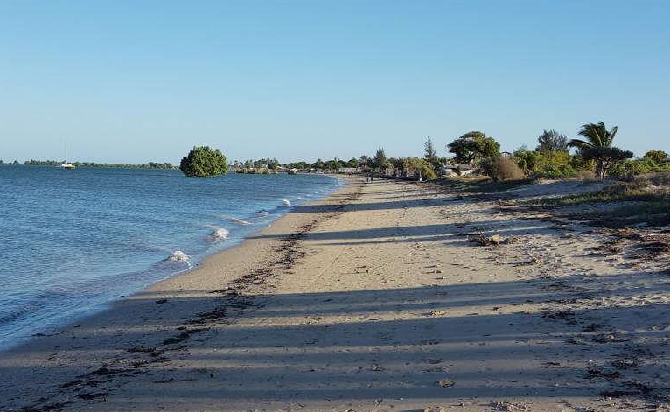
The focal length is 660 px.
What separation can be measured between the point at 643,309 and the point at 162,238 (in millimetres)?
19668

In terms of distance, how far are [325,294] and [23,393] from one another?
5.70m

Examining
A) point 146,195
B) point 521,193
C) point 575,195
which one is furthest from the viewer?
point 146,195

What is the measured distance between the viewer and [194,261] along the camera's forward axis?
1833 cm

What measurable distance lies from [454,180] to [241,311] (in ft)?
203

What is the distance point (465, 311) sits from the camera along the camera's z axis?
952 cm

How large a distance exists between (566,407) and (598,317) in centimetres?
352

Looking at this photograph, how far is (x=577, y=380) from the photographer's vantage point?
6.22 metres

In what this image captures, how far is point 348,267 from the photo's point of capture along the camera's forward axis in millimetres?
15147

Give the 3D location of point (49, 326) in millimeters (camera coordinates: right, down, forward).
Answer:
(-4557, 1935, 10649)

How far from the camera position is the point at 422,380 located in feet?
21.4

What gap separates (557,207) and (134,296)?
20.1 meters

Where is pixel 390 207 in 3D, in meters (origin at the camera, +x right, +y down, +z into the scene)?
(3.11, 0.12, 37.03)

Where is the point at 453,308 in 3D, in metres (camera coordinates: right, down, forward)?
(1.77, 1.53, 9.84)

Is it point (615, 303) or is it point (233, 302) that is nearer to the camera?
point (615, 303)

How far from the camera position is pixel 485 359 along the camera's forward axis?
7.08 metres

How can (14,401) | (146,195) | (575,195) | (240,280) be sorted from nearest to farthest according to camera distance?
(14,401) → (240,280) → (575,195) → (146,195)

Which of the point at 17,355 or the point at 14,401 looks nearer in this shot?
the point at 14,401

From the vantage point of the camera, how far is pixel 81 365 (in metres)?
8.21

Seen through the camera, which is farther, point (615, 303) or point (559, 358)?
point (615, 303)

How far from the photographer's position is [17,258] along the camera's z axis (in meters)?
18.9

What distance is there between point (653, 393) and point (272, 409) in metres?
3.39

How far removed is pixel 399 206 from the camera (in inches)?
1466
